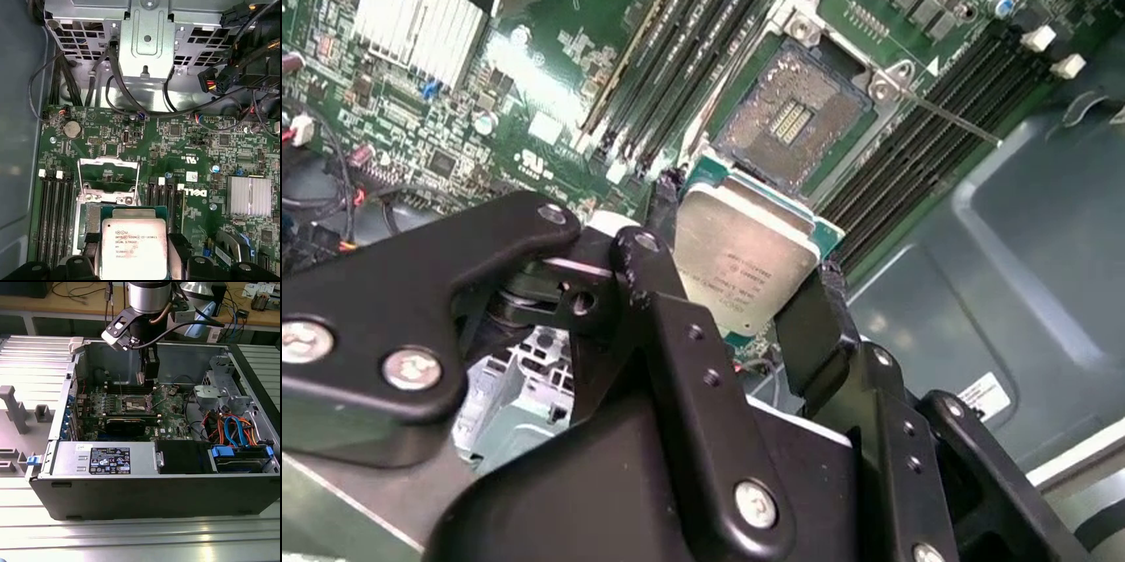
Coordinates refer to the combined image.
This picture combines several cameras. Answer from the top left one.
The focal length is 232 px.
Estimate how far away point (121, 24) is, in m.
0.21
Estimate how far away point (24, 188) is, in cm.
25.5
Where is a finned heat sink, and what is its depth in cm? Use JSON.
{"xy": [248, 196], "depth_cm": 25.2}
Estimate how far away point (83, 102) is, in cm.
30.1
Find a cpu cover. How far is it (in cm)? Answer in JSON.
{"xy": [108, 166], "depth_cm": 27.5}
